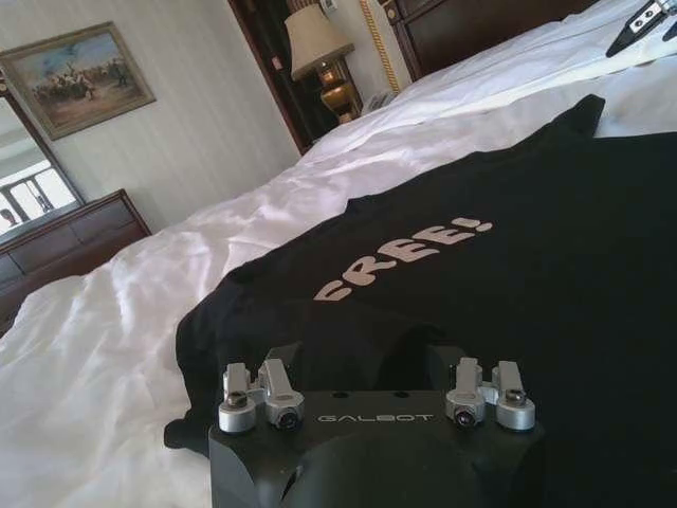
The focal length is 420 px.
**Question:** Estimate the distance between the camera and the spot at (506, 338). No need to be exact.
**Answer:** 219 millimeters

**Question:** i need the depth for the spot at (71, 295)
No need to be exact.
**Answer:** 1013 millimeters

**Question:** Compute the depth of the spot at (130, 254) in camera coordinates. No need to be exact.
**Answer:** 1220 millimeters

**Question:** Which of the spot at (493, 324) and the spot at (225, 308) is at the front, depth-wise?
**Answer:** the spot at (493, 324)

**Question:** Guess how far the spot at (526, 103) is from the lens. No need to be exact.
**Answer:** 689 millimeters

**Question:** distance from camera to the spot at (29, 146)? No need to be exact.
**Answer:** 2779 millimeters

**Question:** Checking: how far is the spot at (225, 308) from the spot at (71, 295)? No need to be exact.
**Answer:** 851 millimeters

